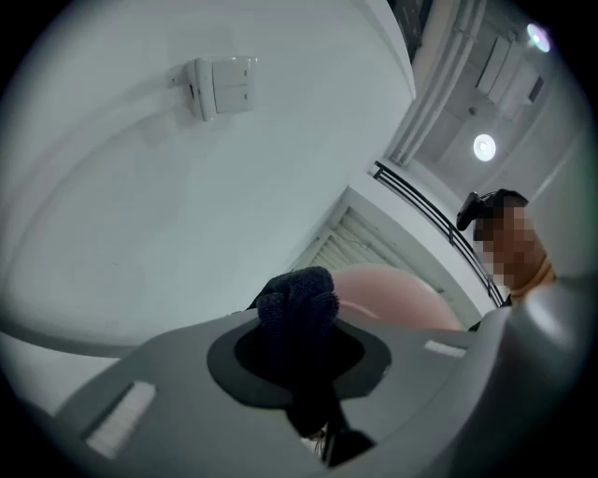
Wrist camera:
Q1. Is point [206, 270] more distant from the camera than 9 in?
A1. yes

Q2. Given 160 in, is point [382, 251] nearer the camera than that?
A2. yes

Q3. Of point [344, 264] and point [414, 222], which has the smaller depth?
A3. point [414, 222]

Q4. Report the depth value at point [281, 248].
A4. approximately 39.2 in

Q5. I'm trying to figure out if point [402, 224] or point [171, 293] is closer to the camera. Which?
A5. point [171, 293]

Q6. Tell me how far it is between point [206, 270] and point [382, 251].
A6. approximately 81.6 in

